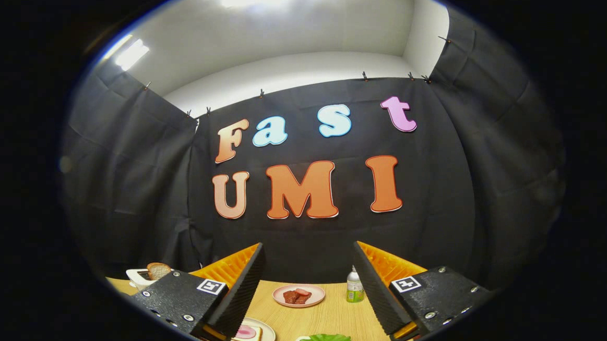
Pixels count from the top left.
[INFO] greater camera distance (pixel 168,144, the pink plate located at 315,291): pixel 168,144
[INFO] the small bottle located at 355,287 depth from viewpoint: 408 mm
[INFO] pixel 320,166 or pixel 219,175 in front: pixel 320,166
[INFO] depth of pixel 321,53: 1927 mm
[INFO] which nearer pixel 218,236 or pixel 312,92: pixel 218,236
